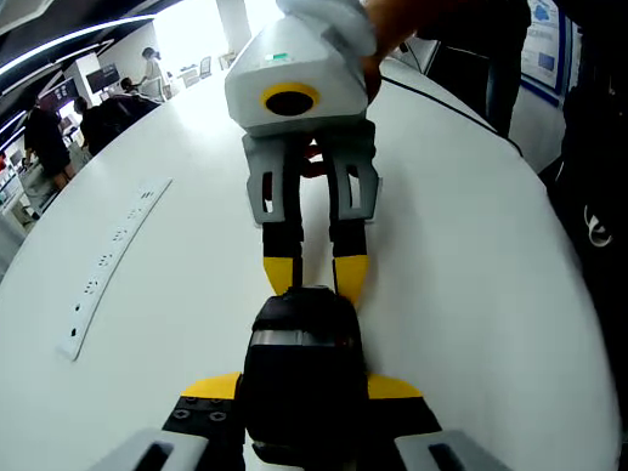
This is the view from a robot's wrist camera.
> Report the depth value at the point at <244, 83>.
4.1 inches.
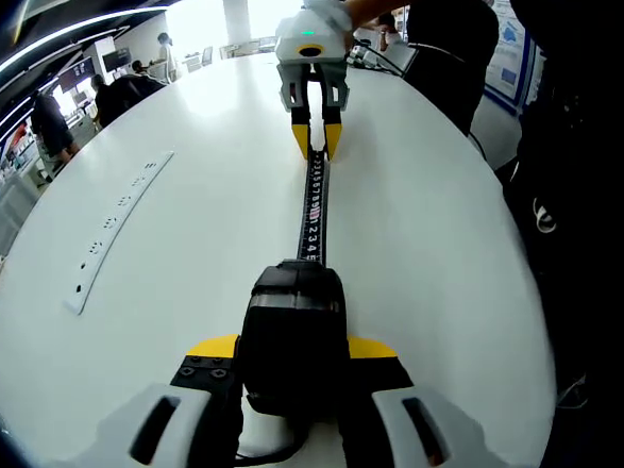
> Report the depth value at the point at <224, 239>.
8.0 inches.
